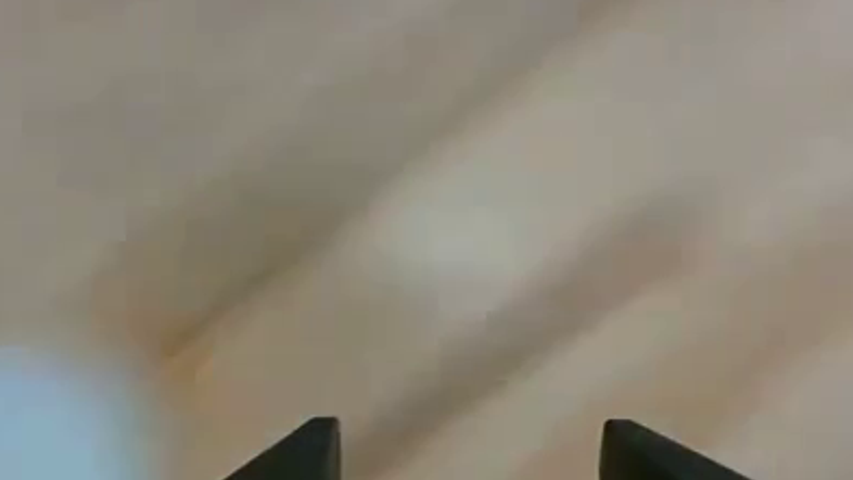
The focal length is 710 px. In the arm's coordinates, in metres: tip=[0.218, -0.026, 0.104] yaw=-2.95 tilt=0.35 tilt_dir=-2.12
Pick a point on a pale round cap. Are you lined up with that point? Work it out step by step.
Pale round cap: pixel (14, 457)
Spot straight below the gripper: (359, 355)
Error right in the image: about -0.100 m
Error up in the image: about -0.025 m
Image right, in the arm's axes = (cos(yaw), sin(yaw)) = (cos(-2.95), sin(-2.95)) = (-0.982, -0.190)
Image up, in the arm's axes = (-sin(yaw), cos(yaw)) = (0.190, -0.982)
Move = error right * image right + error up * image up = -0.100 * (-0.982, -0.190) + (-0.025) * (0.190, -0.982) = (0.093, 0.044) m
Goal = tip + move = (0.218, -0.026) + (0.093, 0.044) = (0.311, 0.018) m
Distance to move = sqrt(0.093^2 + 0.044^2) = 0.103 m
Lined up (within 0.02 m)? 0.103 >= 0.02, so no
